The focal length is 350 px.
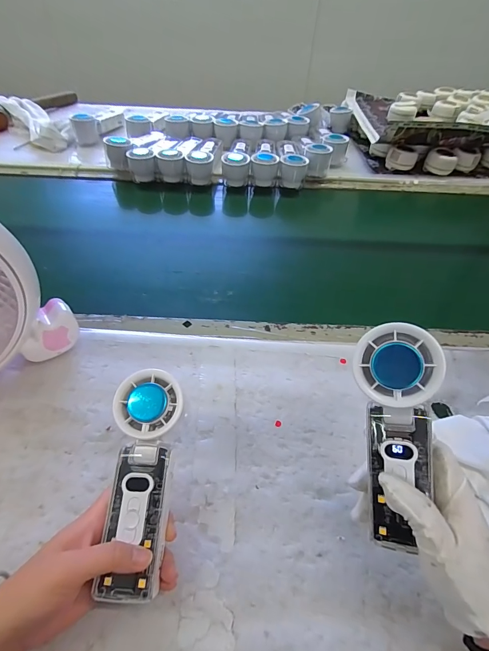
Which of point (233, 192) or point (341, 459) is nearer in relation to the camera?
point (341, 459)

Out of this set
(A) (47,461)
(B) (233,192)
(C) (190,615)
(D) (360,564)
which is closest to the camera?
(C) (190,615)

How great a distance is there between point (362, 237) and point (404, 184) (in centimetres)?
13.9

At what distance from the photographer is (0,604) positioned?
0.710 ft

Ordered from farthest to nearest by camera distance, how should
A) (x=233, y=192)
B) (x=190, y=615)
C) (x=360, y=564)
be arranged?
(x=233, y=192) → (x=360, y=564) → (x=190, y=615)

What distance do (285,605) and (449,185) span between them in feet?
2.810

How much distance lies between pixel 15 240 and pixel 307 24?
1.906 meters

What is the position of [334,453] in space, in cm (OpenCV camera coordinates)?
(9.3, 13.4, 35.7)

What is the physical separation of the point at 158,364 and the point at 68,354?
0.114m

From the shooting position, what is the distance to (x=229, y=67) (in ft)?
6.277

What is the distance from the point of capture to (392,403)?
23.8 cm

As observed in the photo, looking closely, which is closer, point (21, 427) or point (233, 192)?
point (21, 427)

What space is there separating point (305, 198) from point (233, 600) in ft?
2.455

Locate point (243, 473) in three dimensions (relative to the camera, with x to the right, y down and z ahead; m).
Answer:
(-0.001, 0.147, 0.339)

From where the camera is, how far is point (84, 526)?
0.252 m

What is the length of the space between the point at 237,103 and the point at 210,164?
5.198ft

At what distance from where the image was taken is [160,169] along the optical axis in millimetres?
741

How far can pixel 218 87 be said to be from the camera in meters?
2.013

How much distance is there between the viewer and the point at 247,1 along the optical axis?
1614mm

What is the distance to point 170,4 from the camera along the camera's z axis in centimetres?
166.9

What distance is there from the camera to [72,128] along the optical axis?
85.3cm

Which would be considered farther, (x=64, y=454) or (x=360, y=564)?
(x=64, y=454)

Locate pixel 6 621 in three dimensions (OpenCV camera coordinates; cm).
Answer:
(-15.0, 18.6, 21.1)
